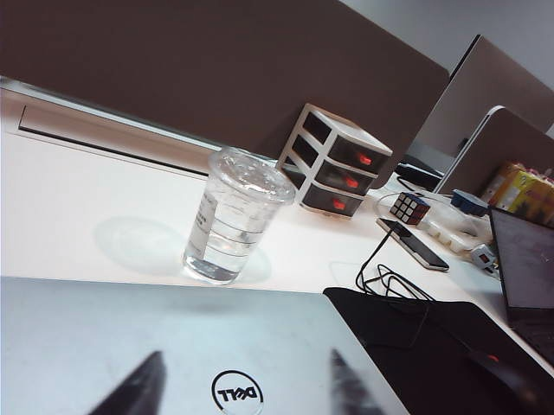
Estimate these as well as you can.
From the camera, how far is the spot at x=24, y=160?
45.8 centimeters.
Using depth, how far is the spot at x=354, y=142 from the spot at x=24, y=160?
49.6 centimeters.
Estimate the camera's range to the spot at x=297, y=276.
51.1 centimeters.
